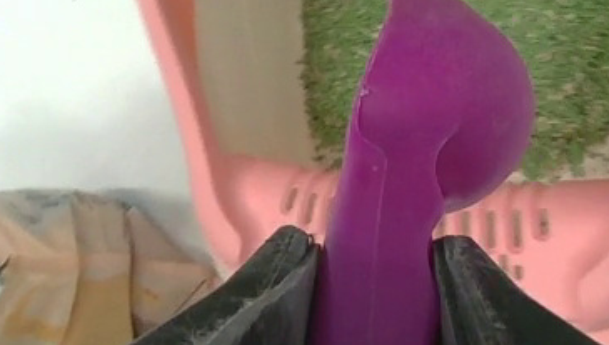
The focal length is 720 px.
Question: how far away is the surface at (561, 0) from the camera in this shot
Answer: 35.9 cm

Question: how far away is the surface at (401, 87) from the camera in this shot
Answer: 16.5 cm

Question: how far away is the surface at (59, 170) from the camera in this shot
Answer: 61.1 cm

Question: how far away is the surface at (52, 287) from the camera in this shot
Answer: 45.6 cm

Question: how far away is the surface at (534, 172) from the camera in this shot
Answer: 38.0 cm

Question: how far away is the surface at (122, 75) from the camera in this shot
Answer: 55.8 cm

